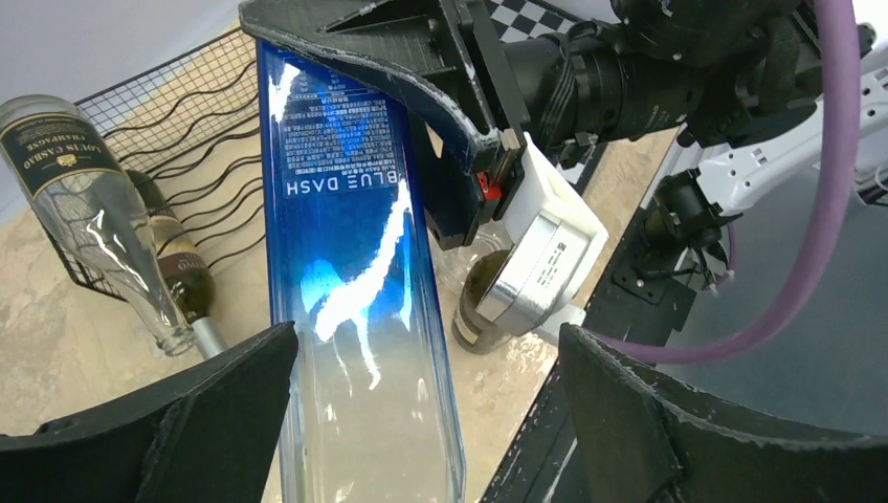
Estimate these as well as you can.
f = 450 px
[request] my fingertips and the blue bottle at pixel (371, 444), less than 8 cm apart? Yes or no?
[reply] yes
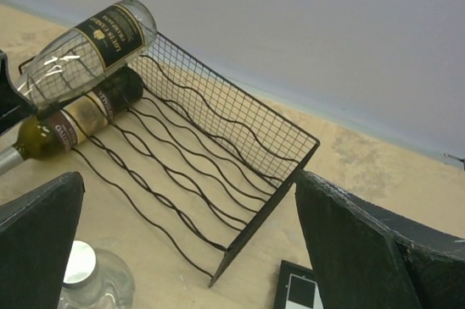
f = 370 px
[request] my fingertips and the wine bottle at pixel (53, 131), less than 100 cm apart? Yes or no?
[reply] yes
